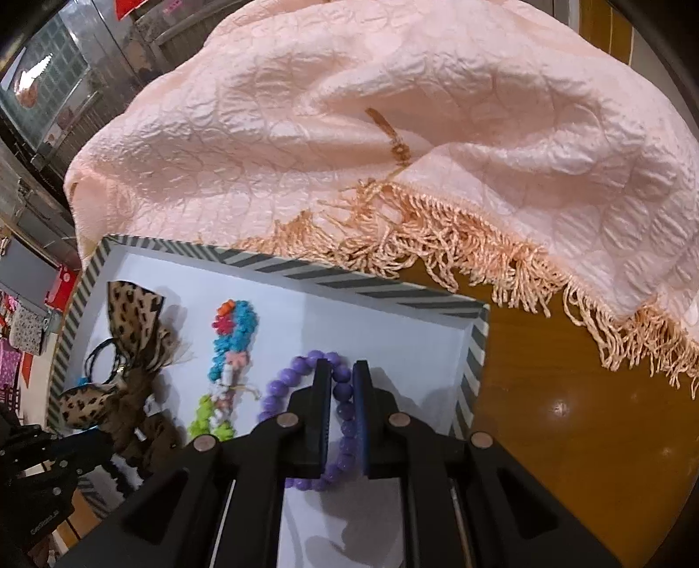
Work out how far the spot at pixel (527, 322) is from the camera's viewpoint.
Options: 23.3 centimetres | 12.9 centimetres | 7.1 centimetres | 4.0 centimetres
12.9 centimetres
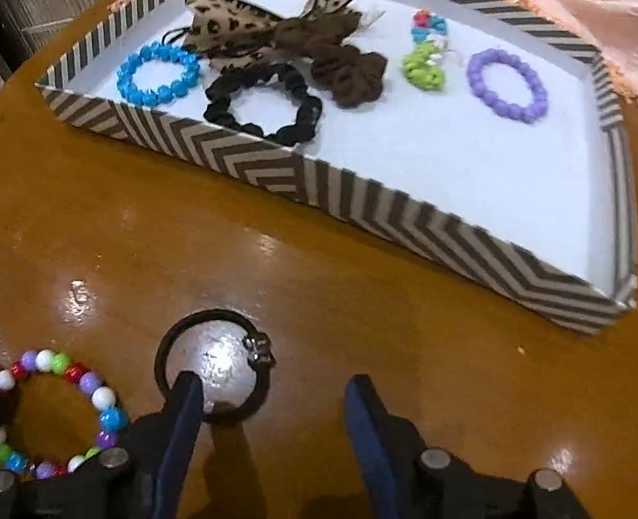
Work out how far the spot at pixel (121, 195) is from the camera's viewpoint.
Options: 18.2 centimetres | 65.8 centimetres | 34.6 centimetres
18.2 centimetres
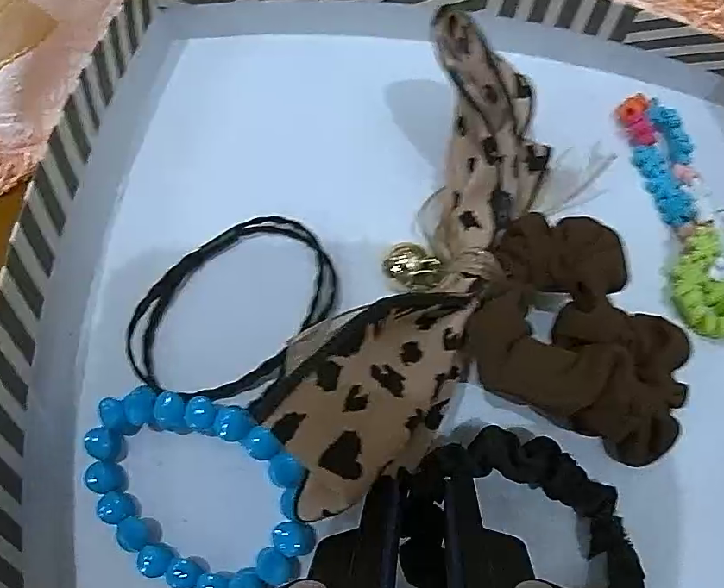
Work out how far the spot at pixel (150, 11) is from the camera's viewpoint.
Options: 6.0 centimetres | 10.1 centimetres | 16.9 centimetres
16.9 centimetres
